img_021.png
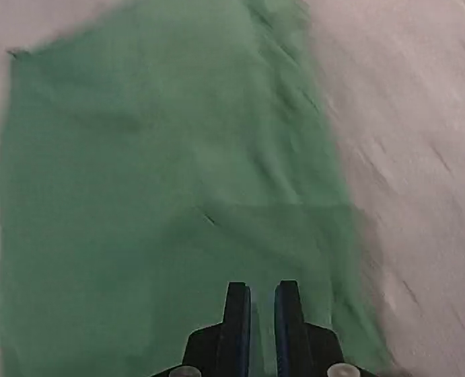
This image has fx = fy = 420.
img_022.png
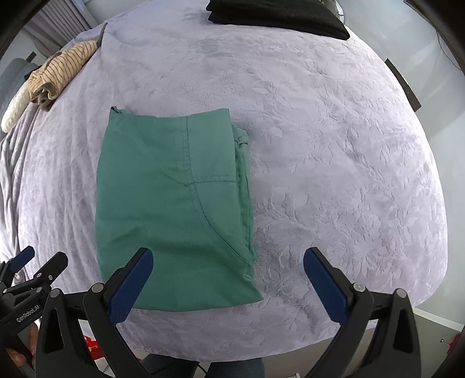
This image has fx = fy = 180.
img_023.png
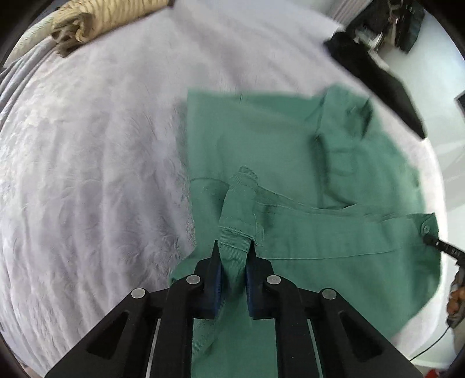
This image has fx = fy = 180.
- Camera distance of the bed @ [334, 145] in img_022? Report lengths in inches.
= 9.1
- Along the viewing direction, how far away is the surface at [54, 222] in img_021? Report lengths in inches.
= 9.2
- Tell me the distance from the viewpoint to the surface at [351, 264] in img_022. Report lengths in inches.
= 7.7
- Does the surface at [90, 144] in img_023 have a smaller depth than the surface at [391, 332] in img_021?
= No
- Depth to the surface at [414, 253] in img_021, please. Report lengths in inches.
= 5.3
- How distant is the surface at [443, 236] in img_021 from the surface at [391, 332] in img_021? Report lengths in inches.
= 1.5
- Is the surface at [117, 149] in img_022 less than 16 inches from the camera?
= Yes
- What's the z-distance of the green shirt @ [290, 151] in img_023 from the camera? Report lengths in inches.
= 8.1
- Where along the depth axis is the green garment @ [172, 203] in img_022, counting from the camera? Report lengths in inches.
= 8.5
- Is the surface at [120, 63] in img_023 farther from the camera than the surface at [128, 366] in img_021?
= Yes
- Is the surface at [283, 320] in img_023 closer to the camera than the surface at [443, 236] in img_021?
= Yes
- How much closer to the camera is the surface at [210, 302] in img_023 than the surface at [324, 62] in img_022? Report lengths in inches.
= 7.6
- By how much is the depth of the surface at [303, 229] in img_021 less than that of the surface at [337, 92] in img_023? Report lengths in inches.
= 3.2
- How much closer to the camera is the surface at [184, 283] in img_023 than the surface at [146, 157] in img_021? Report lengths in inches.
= 5.5
